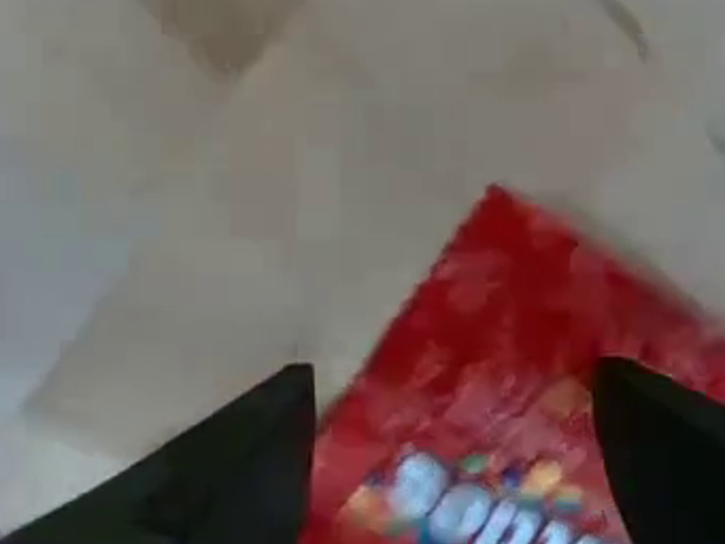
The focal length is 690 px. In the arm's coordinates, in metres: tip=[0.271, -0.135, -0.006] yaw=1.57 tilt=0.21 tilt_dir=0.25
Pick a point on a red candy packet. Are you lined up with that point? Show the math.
Red candy packet: at (572, 428)
Going straight down, the gripper lands at: (461, 390)
Error right in the picture ≈ 0.020 m
Error up in the picture ≈ -0.010 m
Picture right, in the arm's axes = (cos(yaw), sin(yaw)) = (cos(1.57), sin(1.57)) = (0.001, 1.000)
Picture up, in the arm's axes = (-sin(yaw), cos(yaw)) = (-1.000, 0.001)
Move = error right × picture right + error up × picture up = 0.020 × (0.001, 1.000) + (-0.010) × (-1.000, 0.001) = (0.010, 0.020) m
Goal = tip + move = (0.271, -0.135) + (0.010, 0.020) = (0.281, -0.115) m
Length of the move = √(0.010² + 0.020²) = 0.022 m
Lined up (within 0.02 m)? 0.022 ≥ 0.02, so no
